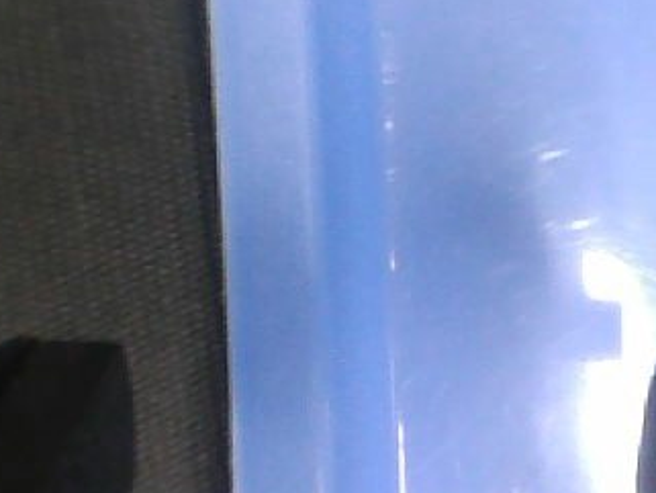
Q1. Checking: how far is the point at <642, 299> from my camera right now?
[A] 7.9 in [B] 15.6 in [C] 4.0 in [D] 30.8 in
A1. A

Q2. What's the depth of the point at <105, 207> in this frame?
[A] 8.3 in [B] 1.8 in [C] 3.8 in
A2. A

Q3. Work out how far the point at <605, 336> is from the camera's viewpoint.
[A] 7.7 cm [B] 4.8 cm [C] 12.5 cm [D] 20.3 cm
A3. D

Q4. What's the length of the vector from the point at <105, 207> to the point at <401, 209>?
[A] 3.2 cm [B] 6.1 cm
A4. B

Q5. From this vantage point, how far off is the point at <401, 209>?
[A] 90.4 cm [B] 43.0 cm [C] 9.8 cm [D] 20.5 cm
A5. D

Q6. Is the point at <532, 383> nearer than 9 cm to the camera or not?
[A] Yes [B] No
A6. B

